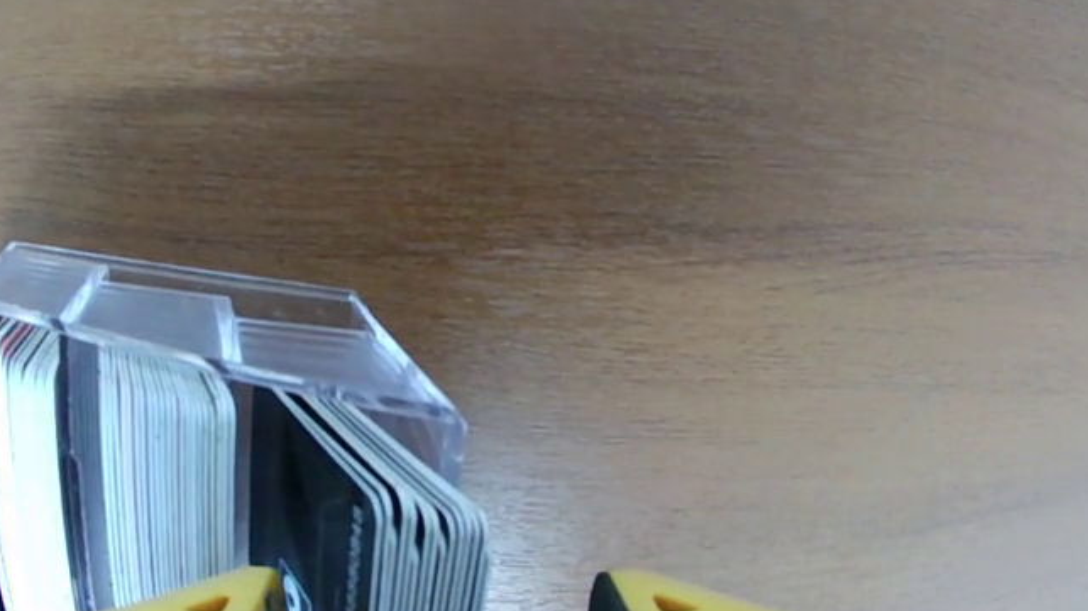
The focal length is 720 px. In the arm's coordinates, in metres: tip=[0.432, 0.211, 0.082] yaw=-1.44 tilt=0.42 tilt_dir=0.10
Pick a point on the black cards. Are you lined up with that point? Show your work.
Black cards: at (357, 539)
Going straight down, the gripper lands at: (482, 579)
Error right in the image ≈ -0.015 m
Error up in the image ≈ 0.011 m
Image right, in the arm's axes = (cos(yaw), sin(yaw)) = (cos(-1.44), sin(-1.44)) = (0.130, -0.991)
Image up, in the arm's axes = (-sin(yaw), cos(yaw)) = (0.991, 0.130)
Move = error right × image right + error up × image up = -0.015 × (0.130, -0.991) + 0.011 × (0.991, 0.130) = (0.009, 0.016) m
New position = tip + move = (0.432, 0.211) + (0.009, 0.016) = (0.441, 0.227) m
Length of the move = √(0.009² + 0.016²) = 0.018 m
Lined up (within 0.02 m)? 0.018 < 0.02, so yes
